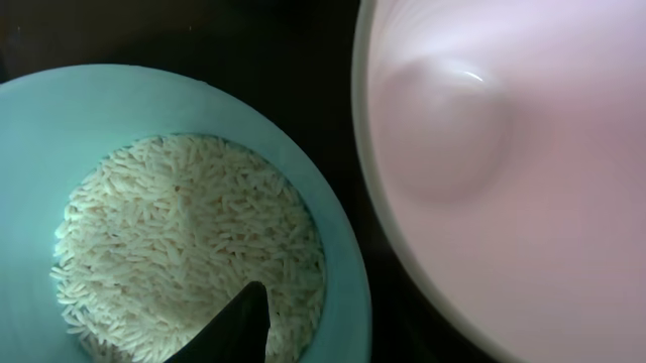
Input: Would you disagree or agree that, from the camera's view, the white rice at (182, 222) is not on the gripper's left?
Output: disagree
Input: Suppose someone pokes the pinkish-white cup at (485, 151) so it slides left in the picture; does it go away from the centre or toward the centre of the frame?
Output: toward the centre
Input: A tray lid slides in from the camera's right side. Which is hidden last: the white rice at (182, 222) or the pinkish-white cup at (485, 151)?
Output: the white rice
